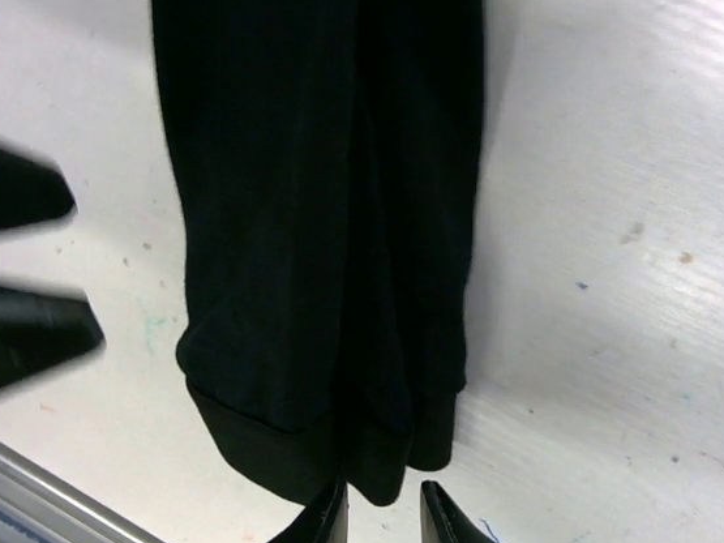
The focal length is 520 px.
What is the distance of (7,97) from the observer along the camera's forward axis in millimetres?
183

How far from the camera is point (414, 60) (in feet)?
0.38

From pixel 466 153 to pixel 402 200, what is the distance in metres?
0.02

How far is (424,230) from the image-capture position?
0.433 feet

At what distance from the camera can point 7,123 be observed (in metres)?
0.19

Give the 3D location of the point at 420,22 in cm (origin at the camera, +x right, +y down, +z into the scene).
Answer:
(1.3, -5.3, 11.1)

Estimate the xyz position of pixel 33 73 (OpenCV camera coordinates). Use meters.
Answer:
(-0.106, -0.064, 0.173)

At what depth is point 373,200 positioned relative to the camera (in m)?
0.13

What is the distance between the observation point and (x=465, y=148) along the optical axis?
0.12m

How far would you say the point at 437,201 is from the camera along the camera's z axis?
0.13 metres

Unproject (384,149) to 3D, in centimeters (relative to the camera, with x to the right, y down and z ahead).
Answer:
(0.5, -2.9, 12.5)

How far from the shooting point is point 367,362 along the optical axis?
0.14 m

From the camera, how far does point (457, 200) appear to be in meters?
0.13
